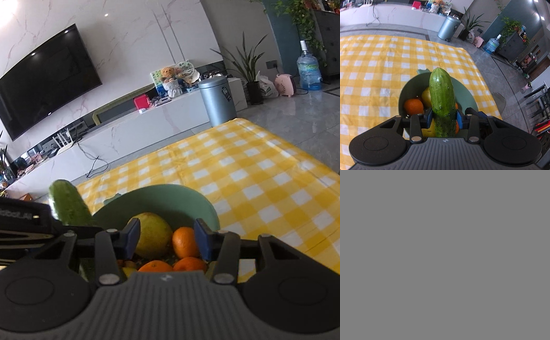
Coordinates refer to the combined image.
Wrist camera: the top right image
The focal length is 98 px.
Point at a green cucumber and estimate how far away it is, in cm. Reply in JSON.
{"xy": [441, 99], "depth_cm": 12.1}
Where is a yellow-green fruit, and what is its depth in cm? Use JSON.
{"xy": [426, 97], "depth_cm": 24.3}
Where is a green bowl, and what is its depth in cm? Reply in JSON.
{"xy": [411, 85], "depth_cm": 21.4}
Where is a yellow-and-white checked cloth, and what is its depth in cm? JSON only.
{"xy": [373, 62], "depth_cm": 26.6}
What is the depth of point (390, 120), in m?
0.08
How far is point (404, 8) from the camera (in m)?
1.01
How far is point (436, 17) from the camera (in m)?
1.30
